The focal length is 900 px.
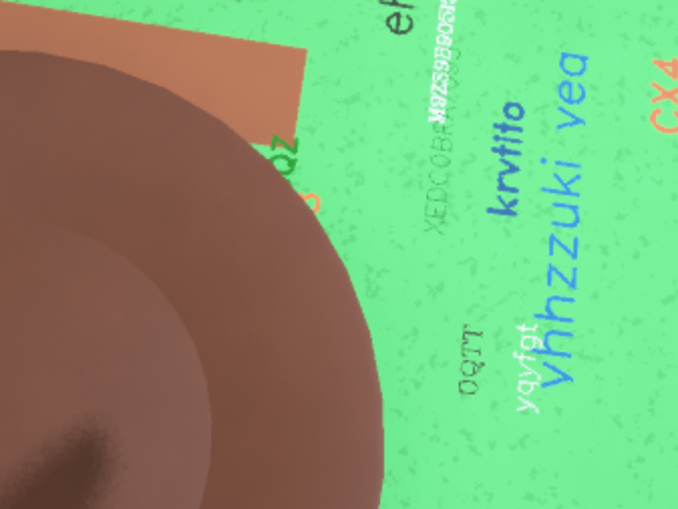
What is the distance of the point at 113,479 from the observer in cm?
26.9

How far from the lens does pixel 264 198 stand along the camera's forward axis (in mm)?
280

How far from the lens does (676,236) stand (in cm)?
30.7

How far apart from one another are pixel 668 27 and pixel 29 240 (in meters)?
0.24

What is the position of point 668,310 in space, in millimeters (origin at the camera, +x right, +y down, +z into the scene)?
(111, 19, 300)

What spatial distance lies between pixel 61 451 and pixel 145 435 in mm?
24

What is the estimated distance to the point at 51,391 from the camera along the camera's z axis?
27.3 centimetres

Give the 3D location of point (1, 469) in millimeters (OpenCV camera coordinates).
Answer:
(-97, 62, 267)

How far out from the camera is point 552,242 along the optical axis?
11.90 inches

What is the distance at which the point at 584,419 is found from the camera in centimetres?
28.9

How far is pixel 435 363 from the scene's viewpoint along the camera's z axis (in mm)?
289

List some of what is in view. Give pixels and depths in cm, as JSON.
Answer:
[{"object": "plate", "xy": [101, 343], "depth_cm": 27.8}]

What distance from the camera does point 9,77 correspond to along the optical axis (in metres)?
0.28
